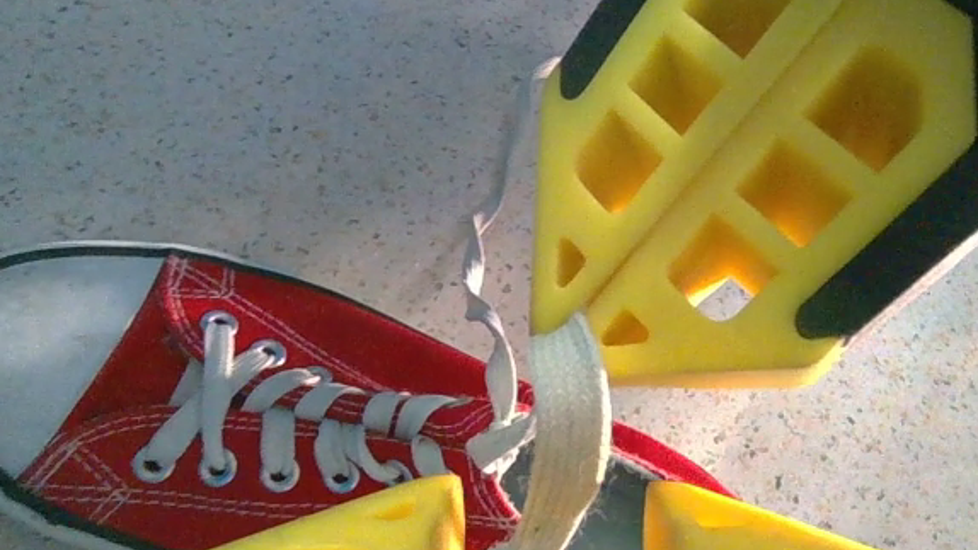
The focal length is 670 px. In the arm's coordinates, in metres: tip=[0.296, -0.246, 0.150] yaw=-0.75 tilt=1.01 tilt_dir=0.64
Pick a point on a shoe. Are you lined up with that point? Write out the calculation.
Shoe: at (198, 399)
Where the gripper would land if lowered straight down: (554, 518)
Error right in the image ≈ -0.071 m
Error up in the image ≈ 0.040 m
Image right, in the arm's axes = (cos(yaw), sin(yaw)) = (cos(-0.75), sin(-0.75)) = (0.732, -0.682)
Image up, in the arm's axes = (-sin(yaw), cos(yaw)) = (0.682, 0.732)
Move = error right × image right + error up × image up = -0.071 × (0.732, -0.682) + 0.040 × (0.682, 0.732) = (-0.025, 0.078) m
Goal = tip + move = (0.296, -0.246) + (-0.025, 0.078) = (0.271, -0.168) m
Length of the move = √((-0.025)² + 0.078²) = 0.082 m
Lined up (within 0.02 m)? 0.082 ≥ 0.02, so no
